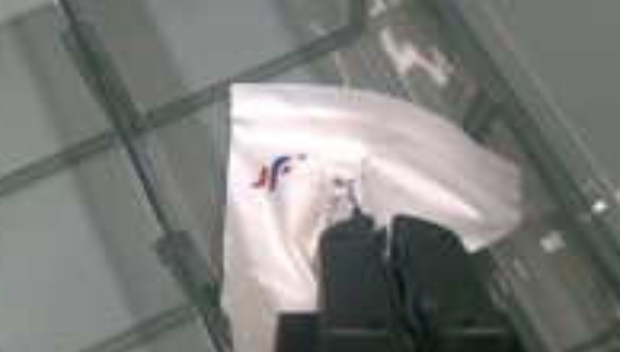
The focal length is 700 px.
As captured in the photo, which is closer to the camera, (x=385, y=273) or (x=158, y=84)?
(x=385, y=273)

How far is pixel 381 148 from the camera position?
0.474ft

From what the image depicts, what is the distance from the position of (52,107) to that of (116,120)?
0.056 ft

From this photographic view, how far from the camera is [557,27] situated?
0.596 ft

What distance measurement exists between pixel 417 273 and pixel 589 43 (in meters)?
0.118

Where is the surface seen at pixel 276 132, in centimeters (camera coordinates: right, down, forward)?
(-0.8, -1.0, 16.2)

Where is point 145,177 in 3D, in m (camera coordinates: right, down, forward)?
(-0.039, 0.001, 0.166)

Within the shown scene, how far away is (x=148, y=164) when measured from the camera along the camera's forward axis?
0.168 meters

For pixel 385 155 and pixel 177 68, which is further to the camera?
pixel 177 68

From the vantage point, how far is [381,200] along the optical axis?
135 mm

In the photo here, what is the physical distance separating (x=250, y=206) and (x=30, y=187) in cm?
5.5

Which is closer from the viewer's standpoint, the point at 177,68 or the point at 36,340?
the point at 36,340

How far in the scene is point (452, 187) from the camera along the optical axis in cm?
12.9

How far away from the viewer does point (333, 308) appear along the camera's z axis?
0.081 metres

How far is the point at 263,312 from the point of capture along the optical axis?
0.133 m

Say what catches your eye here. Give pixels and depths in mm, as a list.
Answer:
- packet [349,190]: 143 mm

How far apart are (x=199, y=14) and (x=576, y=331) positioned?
0.121m

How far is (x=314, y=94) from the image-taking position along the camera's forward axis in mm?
162
